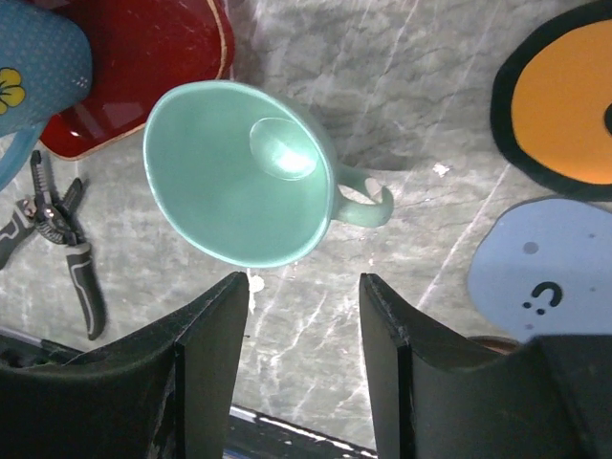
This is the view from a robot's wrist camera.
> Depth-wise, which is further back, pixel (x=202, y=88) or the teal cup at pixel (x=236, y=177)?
teal cup at pixel (x=236, y=177)
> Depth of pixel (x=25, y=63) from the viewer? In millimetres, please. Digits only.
208
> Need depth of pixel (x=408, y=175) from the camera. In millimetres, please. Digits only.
214
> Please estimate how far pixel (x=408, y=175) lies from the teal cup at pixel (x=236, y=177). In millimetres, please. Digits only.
93
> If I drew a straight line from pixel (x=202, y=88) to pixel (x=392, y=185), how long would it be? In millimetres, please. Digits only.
108
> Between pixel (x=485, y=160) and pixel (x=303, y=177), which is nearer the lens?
pixel (x=485, y=160)
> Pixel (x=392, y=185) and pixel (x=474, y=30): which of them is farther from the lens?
pixel (x=392, y=185)
